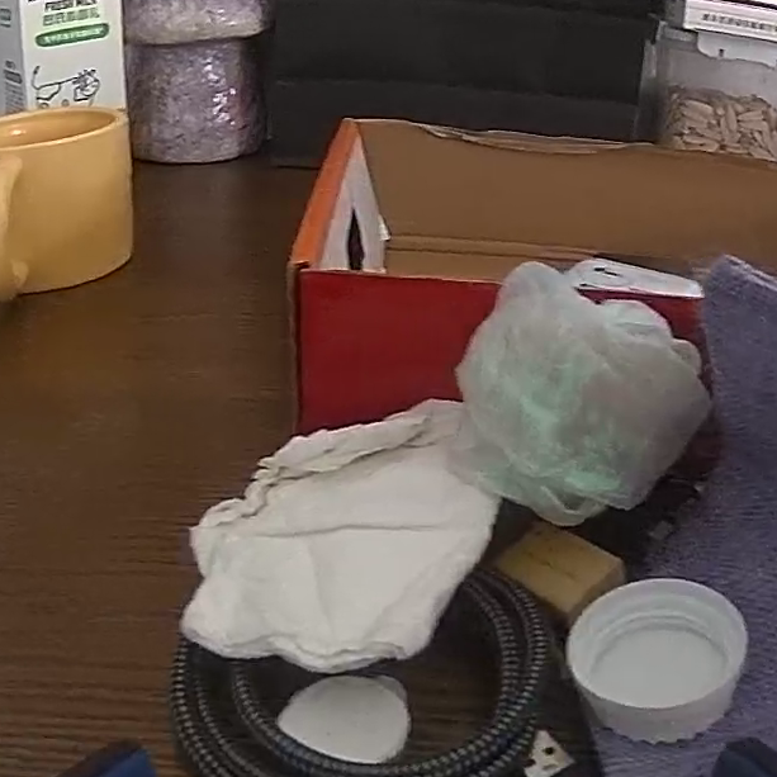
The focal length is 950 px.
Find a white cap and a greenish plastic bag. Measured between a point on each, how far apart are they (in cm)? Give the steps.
White cap: at (655, 655), depth ≈ 21.0 cm
Greenish plastic bag: at (568, 394), depth ≈ 23.1 cm
Gap in the image plane ≈ 6.4 cm
Depth gap = 23.1 - 21.0 = 2.1 cm
Total distance = sqrt(gap in the image plane^2 + depth gap^2) = sqrt(6.4^2 + 2.1^2) = 6.7 cm
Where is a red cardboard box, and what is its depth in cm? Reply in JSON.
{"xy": [391, 306], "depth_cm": 27.2}
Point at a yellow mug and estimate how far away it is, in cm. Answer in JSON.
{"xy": [51, 197], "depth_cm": 40.4}
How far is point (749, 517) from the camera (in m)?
0.238
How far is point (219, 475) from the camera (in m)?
0.308
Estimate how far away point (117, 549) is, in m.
0.272
